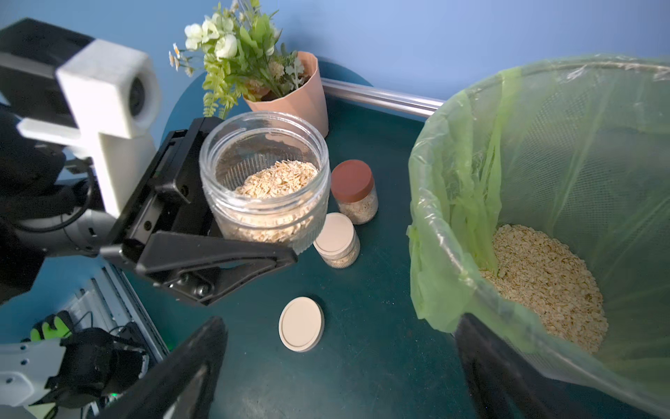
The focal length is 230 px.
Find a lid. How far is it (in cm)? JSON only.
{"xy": [352, 181], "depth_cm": 43.4}
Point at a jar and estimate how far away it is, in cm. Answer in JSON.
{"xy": [257, 138], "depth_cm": 16.2}
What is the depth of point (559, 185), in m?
0.309
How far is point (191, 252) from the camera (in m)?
0.128
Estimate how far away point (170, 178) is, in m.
0.148
